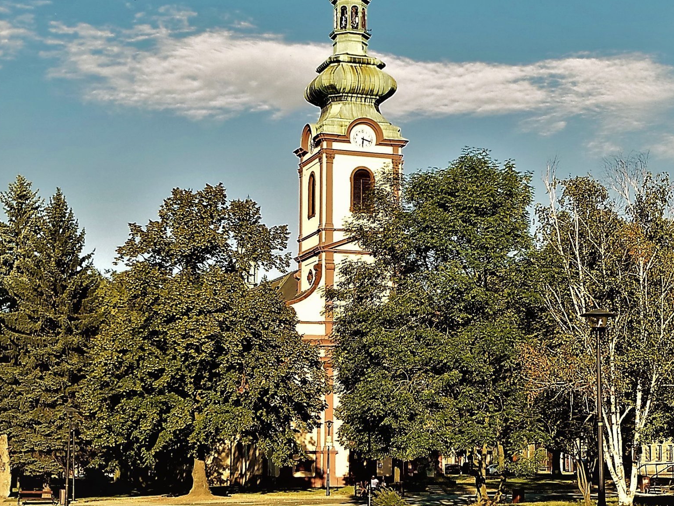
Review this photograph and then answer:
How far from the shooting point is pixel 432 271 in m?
36.6

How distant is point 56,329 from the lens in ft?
158

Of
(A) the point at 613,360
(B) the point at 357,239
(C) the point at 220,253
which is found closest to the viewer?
(A) the point at 613,360

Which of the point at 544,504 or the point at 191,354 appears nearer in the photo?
the point at 544,504

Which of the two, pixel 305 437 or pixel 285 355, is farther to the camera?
pixel 305 437

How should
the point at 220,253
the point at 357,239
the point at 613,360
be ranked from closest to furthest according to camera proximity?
the point at 613,360
the point at 357,239
the point at 220,253

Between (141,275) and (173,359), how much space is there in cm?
463

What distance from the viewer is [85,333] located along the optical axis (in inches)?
1908

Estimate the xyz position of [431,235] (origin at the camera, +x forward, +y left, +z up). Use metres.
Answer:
(36.55, -3.39, 0.61)

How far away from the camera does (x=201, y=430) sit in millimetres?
42417

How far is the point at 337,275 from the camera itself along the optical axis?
58.9 m

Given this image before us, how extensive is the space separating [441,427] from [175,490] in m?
22.2

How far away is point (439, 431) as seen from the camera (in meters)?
33.2

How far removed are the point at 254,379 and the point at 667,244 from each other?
17.7 m

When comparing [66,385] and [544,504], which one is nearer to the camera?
[544,504]

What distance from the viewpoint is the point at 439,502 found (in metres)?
39.9

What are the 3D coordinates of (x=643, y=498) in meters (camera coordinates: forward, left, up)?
(38.46, -11.60, -9.27)

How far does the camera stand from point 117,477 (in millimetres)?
47253

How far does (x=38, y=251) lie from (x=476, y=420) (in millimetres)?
25467

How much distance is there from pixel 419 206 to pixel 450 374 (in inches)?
279

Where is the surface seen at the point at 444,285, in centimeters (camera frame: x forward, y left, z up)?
(3518, -371, -113)

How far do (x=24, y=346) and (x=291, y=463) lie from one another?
13.4 metres

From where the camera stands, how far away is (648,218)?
38.0 metres
